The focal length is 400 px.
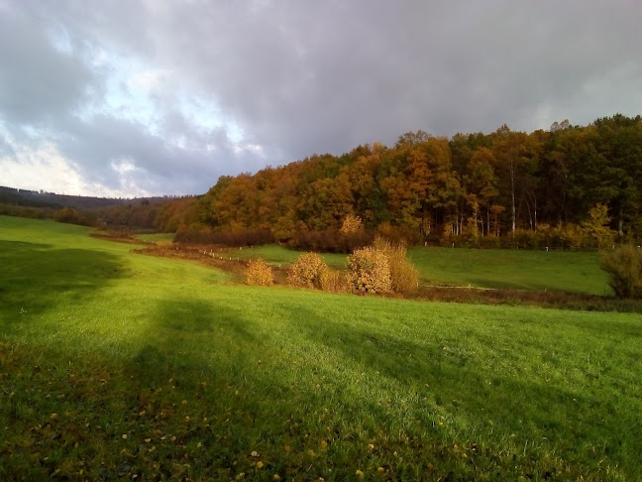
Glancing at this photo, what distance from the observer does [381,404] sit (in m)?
7.04

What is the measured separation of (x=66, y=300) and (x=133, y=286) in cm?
553

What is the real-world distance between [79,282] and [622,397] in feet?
70.2

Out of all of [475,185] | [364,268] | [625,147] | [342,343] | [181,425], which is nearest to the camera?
[181,425]

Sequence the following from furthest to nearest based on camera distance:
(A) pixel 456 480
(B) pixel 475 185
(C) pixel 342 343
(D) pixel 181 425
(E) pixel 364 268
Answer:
(B) pixel 475 185 > (E) pixel 364 268 > (C) pixel 342 343 > (D) pixel 181 425 > (A) pixel 456 480

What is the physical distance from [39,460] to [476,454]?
18.6 feet

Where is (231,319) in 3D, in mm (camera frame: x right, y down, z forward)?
(-3006, 2640, 13305)

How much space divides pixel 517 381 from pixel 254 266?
968 inches

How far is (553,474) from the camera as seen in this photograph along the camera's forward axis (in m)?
5.16

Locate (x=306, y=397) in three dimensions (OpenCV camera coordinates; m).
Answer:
(-0.26, 2.83, 7.21)

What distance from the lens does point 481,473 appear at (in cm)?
509

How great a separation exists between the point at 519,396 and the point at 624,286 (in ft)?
94.2

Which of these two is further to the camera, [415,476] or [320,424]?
[320,424]

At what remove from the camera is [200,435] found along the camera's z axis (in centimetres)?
574

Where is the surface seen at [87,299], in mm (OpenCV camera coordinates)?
(-9043, 2246, 15383)

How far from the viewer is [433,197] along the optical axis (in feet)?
227

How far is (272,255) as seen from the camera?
68125mm

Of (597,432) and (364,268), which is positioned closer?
(597,432)

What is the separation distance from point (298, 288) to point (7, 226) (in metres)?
67.8

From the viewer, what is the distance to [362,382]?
8.05 meters

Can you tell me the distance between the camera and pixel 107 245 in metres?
60.2

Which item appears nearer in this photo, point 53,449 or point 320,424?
point 53,449

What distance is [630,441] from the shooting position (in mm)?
6113
